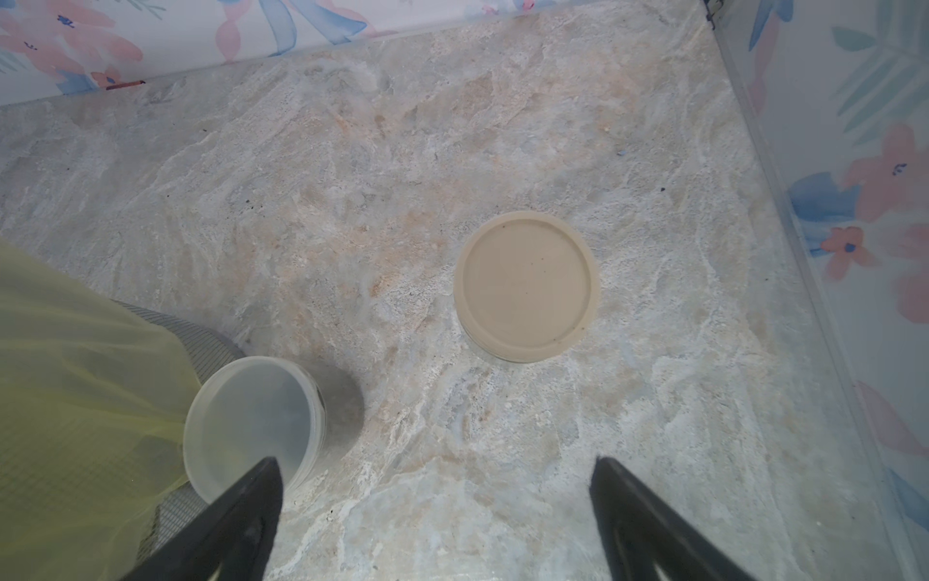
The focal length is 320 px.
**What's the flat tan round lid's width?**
0.078 meters

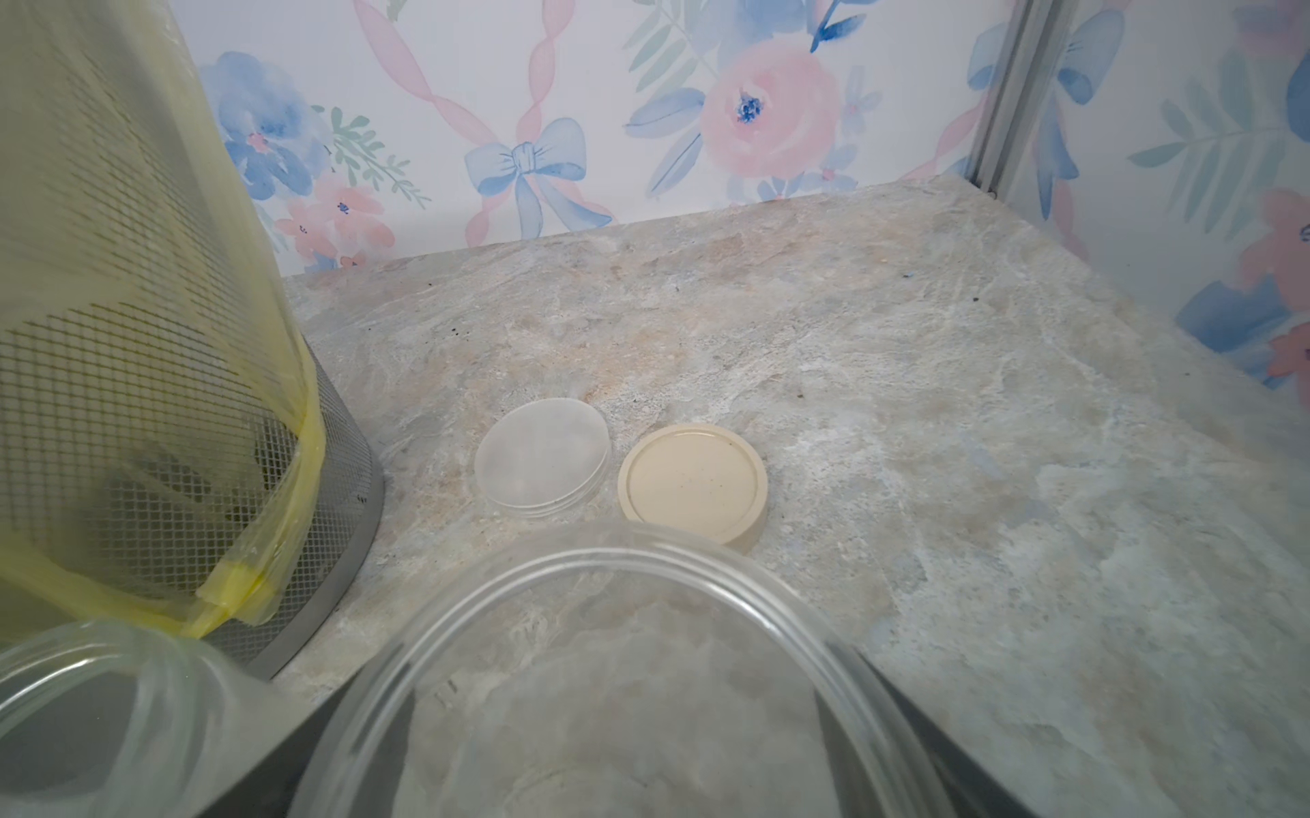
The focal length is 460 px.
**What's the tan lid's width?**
0.080 meters

